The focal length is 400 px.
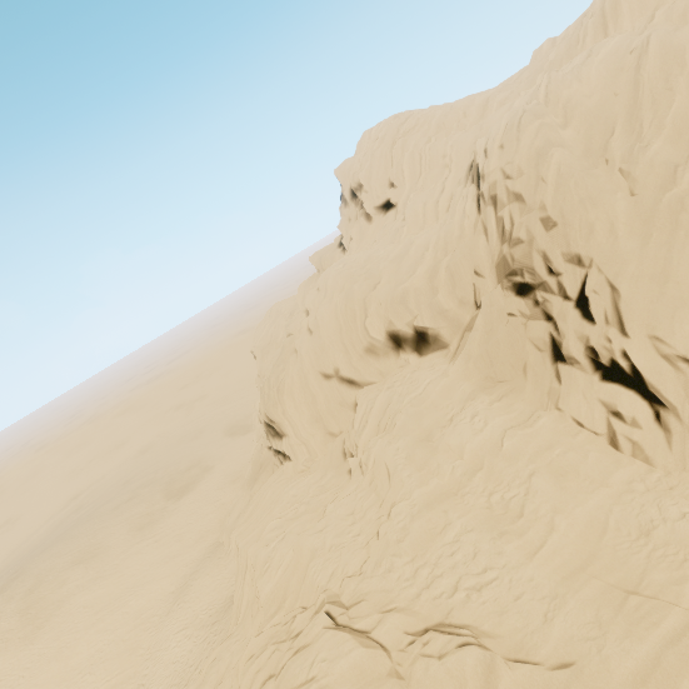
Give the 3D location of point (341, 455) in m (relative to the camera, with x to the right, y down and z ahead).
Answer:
(-0.20, 6.52, 23.19)

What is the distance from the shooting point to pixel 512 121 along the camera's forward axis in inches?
736

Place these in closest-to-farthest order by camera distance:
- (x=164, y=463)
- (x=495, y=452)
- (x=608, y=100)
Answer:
(x=495, y=452) → (x=608, y=100) → (x=164, y=463)

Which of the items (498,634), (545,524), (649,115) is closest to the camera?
(498,634)

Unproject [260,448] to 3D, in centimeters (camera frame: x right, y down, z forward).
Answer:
(-845, 1041, 3934)

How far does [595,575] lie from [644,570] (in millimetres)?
1289

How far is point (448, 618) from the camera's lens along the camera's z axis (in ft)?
35.3

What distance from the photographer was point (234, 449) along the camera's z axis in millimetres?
58735

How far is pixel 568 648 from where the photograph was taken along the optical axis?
9.03 m

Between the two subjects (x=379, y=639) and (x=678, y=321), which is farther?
(x=678, y=321)

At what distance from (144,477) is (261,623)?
189ft

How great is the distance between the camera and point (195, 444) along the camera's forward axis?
227 feet

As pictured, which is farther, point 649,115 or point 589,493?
point 649,115

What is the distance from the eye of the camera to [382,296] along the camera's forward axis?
21.0 metres

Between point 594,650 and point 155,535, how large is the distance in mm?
44903

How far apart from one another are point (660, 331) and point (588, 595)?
8.71 m

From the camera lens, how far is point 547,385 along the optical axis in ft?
58.6

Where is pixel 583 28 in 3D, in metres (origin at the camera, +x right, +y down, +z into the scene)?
(14.11, -18.77, 25.02)

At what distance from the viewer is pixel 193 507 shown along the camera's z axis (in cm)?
4621

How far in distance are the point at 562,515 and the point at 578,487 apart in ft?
5.16

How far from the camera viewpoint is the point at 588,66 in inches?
813

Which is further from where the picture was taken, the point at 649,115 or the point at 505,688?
the point at 649,115

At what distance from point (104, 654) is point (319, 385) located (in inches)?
1109
